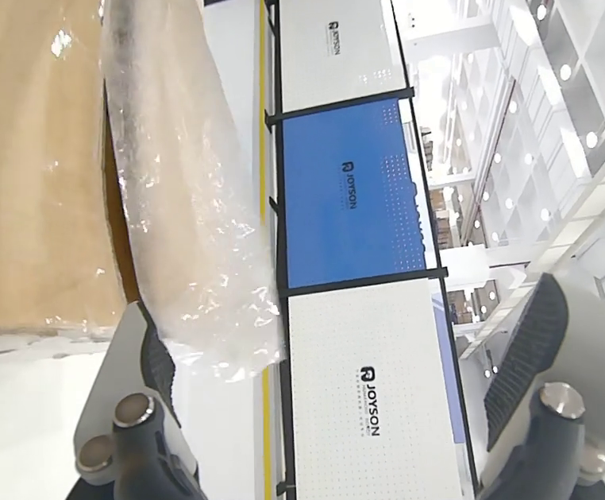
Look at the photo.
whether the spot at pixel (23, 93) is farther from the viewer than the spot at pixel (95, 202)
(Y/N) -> N
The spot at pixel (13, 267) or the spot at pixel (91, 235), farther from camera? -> the spot at pixel (91, 235)
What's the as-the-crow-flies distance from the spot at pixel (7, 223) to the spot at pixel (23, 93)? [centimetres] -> 5.0 cm
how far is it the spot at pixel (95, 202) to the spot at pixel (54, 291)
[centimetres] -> 4.3 cm
